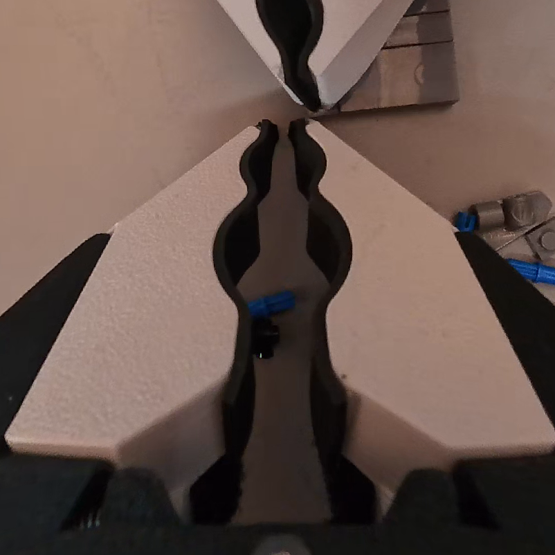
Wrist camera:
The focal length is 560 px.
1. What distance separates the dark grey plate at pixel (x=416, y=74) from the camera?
Looks like 144 mm.
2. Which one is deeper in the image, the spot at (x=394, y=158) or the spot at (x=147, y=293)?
Looks like the spot at (x=394, y=158).
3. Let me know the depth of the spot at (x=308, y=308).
Looks like 157 mm.
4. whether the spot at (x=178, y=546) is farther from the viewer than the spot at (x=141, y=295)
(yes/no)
no
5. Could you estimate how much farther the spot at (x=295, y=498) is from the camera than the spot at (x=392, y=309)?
Close to 82 mm.
